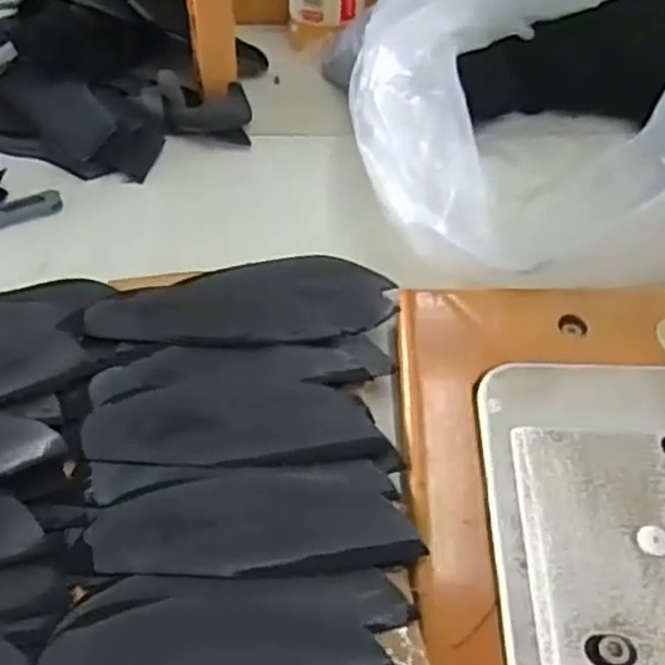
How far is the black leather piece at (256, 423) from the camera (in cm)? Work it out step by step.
Opposite edges: (80, 435), (385, 435)
Real size ≈ 14.7 cm
Size in pixels = 385 - 80 = 305 px
Focal length ≈ 760 px
Distance from the camera = focal length * real size / size in pixels = 760 * 14.7 / 305 = 36.6 cm
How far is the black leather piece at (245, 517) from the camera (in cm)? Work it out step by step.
Opposite edges: (70, 553), (416, 532)
Real size ≈ 14.9 cm
Size in pixels = sqrt((416 - 70)^2 + (553 - 532)^2) = 347 px
Distance from the camera = focal length * real size / size in pixels = 760 * 14.9 / 347 = 32.6 cm
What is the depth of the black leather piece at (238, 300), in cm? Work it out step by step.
Opposite edges: (83, 316), (395, 304)
Real size ≈ 17.5 cm
Size in pixels = sqrt((395 - 83)^2 + (316 - 304)^2) = 312 px
Distance from the camera = focal length * real size / size in pixels = 760 * 17.5 / 312 = 42.6 cm
